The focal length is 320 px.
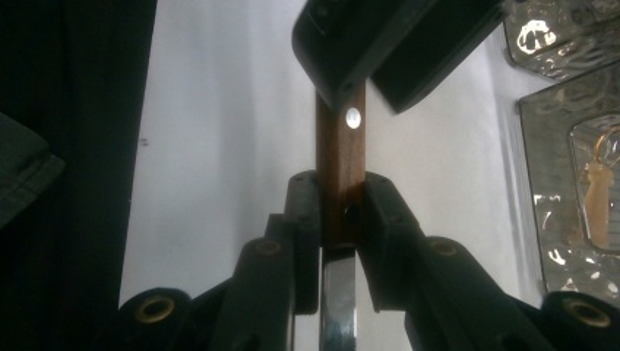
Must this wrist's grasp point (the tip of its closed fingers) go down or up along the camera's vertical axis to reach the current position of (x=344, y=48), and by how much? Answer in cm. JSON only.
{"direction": "up", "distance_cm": 3.0}

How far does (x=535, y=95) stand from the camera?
0.232 metres

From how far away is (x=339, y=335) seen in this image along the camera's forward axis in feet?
0.254

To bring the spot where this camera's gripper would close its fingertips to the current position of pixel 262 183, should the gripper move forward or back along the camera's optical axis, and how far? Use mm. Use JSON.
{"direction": "forward", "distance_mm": 22}

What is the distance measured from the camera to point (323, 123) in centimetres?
7.8

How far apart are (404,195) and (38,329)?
0.179m

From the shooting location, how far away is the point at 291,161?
14.2 cm

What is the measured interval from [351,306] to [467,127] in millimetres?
174

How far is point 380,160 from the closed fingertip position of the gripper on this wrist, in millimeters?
65

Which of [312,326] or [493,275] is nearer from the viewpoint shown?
[312,326]

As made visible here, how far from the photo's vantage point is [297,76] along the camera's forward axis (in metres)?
0.153

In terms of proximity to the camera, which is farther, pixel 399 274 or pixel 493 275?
pixel 493 275

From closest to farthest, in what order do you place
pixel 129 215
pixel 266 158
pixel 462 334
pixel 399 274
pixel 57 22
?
pixel 462 334 < pixel 399 274 < pixel 129 215 < pixel 266 158 < pixel 57 22

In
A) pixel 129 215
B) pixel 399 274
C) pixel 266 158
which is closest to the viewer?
pixel 399 274

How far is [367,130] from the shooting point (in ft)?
0.551

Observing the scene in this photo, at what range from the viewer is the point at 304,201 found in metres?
0.081

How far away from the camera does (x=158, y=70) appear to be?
0.401 ft

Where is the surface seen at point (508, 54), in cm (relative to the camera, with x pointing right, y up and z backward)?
(16.0, 9.7, -25.3)

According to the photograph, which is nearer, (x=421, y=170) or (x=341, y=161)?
(x=341, y=161)

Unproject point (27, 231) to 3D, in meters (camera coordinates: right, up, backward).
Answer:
(-0.127, -0.025, -0.141)

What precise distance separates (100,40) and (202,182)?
110 millimetres

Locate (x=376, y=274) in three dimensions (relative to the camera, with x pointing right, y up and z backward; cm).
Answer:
(1.5, -2.2, -7.2)

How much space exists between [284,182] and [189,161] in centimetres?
4.0

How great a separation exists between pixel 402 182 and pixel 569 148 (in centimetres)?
12.8

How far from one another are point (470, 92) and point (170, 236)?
20.8 centimetres

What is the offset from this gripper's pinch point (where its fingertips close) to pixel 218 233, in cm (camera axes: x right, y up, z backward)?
(-4.4, -1.5, -0.9)

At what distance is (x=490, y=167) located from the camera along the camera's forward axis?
0.214 metres
